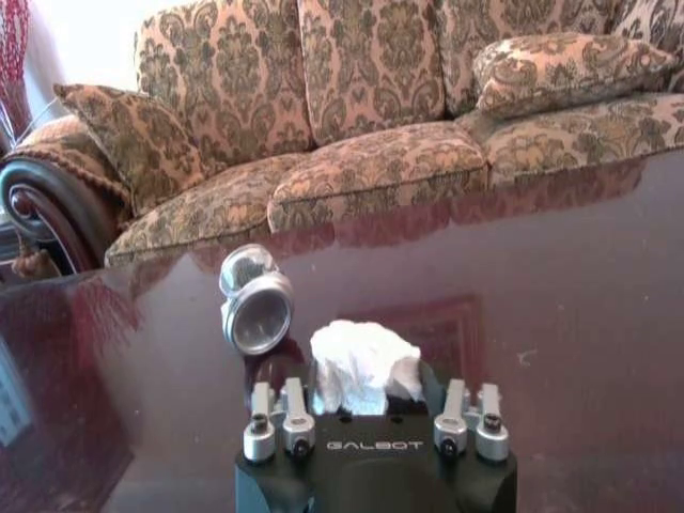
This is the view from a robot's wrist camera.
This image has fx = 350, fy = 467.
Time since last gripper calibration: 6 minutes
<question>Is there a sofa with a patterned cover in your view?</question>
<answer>Yes, there is.</answer>
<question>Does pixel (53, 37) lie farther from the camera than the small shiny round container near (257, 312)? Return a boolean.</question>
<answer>True</answer>
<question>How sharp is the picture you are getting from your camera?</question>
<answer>Somewhat soft and grainy.</answer>
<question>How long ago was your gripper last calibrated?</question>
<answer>My gripper was last calibrated 6 minutes ago.</answer>
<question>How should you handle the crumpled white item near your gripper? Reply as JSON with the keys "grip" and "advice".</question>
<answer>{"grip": "gentle pinch", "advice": "Close the fingers on a raised fold and lift slowly, since it looks soft and may tear or slip."}</answer>
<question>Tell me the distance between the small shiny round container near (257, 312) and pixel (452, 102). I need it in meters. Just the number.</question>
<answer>1.244</answer>
